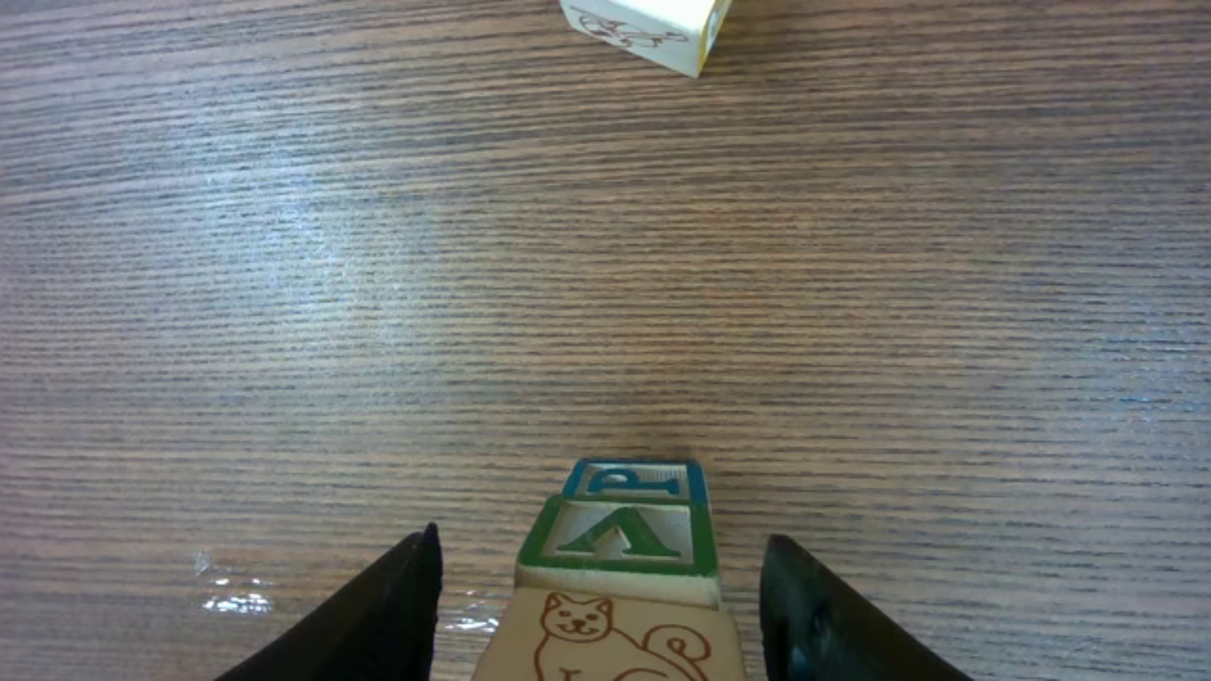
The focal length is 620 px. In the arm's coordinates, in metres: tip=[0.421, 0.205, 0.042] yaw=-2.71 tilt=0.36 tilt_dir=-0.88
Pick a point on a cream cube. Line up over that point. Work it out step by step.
Cream cube: pixel (666, 29)
Going straight down, the gripper lands at: (598, 564)
Error right in the picture ~ 0.009 m
Error up in the picture ~ 0.089 m
Picture right, in the arm's axes = (cos(yaw), sin(yaw)) = (cos(-2.71), sin(-2.71)) = (-0.908, -0.418)
Picture up, in the arm's axes = (-sin(yaw), cos(yaw)) = (0.418, -0.908)
Move = error right * picture right + error up * picture up = 0.009 * (-0.908, -0.418) + 0.089 * (0.418, -0.908) = (0.029, -0.085) m
Goal = tip + move = (0.421, 0.205) + (0.029, -0.085) = (0.450, 0.120) m
Distance to move = sqrt(0.029**2 + (-0.085)**2) = 0.090 m
Already lined up (within 0.02 m)? 0.090 >= 0.02, so no
